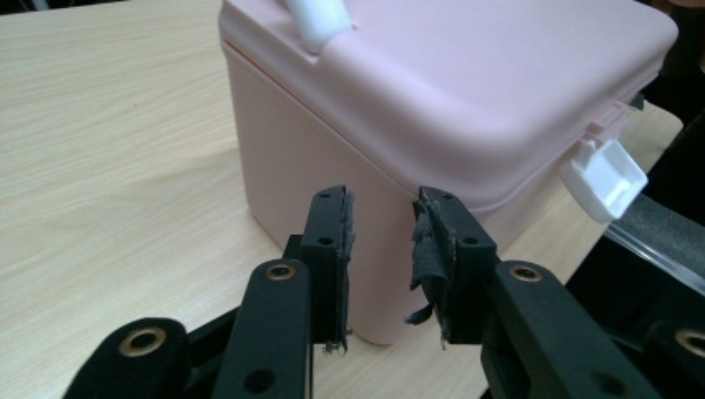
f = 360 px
### How much further away from here is the spot at [37, 235] than the spot at [486, 88]?
0.105m.

### Which is the more distant of the spot at [527, 107] and the spot at [110, 60]?
The spot at [110, 60].

### Depth comparison between the spot at [597, 54] and the spot at [511, 280]: which is farther?
The spot at [597, 54].

### From the camera's point of view, is the spot at [85, 44] more than 0.2m away? Answer yes or no.
Yes.

### Distance from the spot at [527, 107] to the spot at [110, 60]?
0.419m.

### How far is it from the spot at [37, 235] over to the spot at [85, 44]?
0.271m.

### Estimate how far the spot at [511, 280] lies from the spot at [486, 88] in the physical scene.
0.077m.

